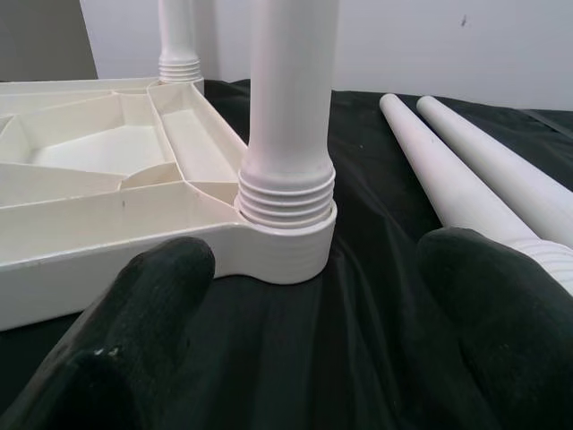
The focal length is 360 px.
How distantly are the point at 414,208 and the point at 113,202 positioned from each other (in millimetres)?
184

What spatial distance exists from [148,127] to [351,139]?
20.7cm

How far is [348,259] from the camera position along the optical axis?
19.8cm

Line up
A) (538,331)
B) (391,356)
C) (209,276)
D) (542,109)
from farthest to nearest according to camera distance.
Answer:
(542,109), (391,356), (209,276), (538,331)

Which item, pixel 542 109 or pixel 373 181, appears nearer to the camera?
pixel 373 181

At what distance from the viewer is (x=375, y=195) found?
0.833 ft

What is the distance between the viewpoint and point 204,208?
0.633 feet

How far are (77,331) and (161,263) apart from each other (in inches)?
0.82

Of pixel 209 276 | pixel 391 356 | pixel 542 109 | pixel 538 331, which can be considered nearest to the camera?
pixel 538 331

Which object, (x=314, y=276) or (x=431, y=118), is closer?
(x=314, y=276)

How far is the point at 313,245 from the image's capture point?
6.89 inches

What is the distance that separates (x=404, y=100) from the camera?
46.3 centimetres

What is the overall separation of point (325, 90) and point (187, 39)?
13.52 inches

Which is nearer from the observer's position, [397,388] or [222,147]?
[397,388]

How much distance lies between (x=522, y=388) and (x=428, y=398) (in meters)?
0.070

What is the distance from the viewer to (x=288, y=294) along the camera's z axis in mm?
176

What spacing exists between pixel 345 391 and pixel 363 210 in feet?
0.404

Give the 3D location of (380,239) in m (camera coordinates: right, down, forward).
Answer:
(0.052, 0.015, 0.203)

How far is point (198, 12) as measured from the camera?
0.457 meters

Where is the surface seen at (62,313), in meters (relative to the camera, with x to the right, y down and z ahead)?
(-0.097, 0.044, 0.157)

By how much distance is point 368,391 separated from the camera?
5.13 inches

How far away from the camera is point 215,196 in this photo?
205 millimetres

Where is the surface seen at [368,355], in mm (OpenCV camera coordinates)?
(32, 57, 145)
